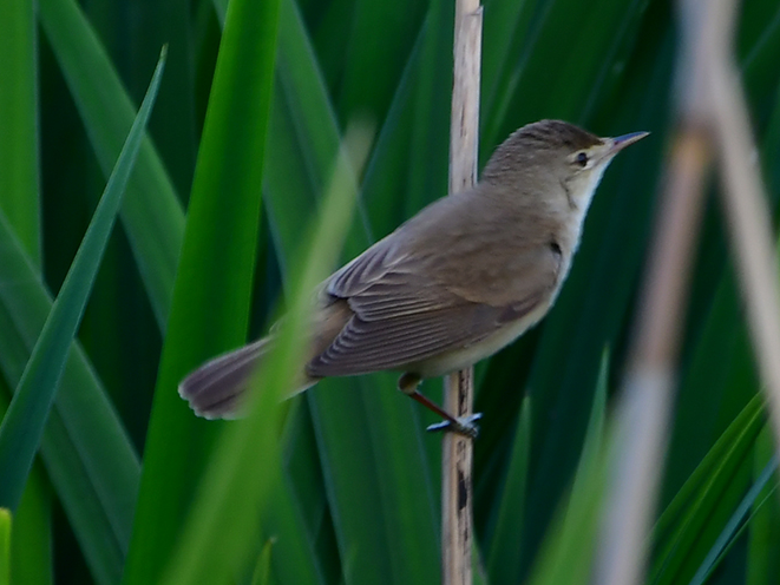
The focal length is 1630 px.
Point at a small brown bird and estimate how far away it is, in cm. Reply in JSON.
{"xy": [444, 276], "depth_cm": 38.6}
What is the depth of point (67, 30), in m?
0.334
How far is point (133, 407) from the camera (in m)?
0.353
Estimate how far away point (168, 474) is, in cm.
27.9
